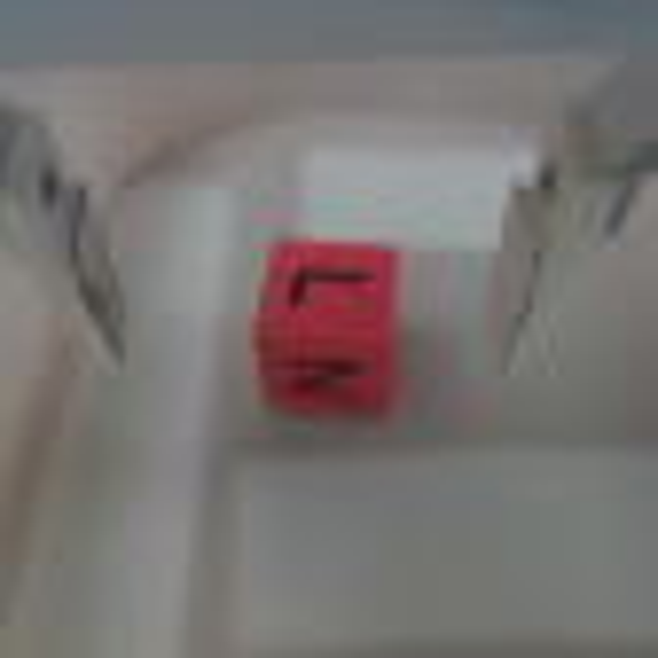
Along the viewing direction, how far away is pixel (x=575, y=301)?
Approximately 25 cm.
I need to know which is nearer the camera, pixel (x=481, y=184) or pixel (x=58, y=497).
Pixel (x=58, y=497).
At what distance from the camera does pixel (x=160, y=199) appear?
Approximately 28 cm.
